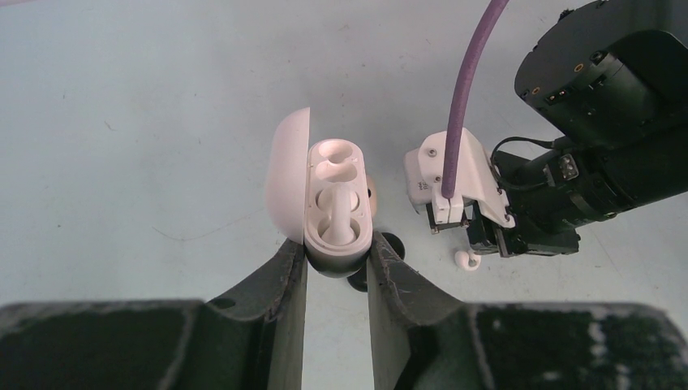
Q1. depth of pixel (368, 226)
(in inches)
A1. Looks like 4.9 in.

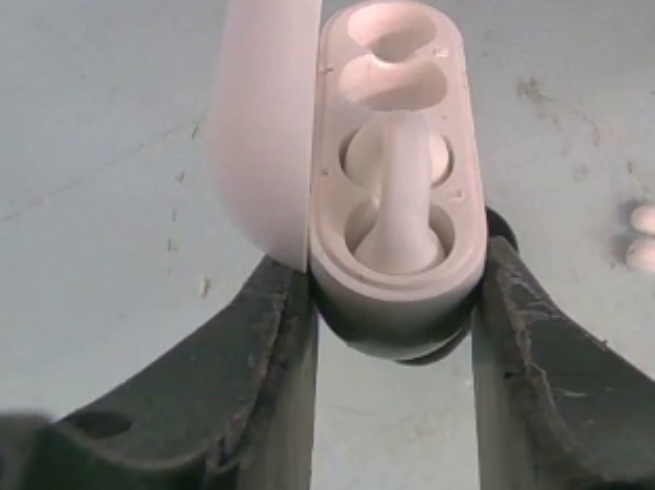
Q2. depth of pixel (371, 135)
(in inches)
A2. Looks like 5.2 in.

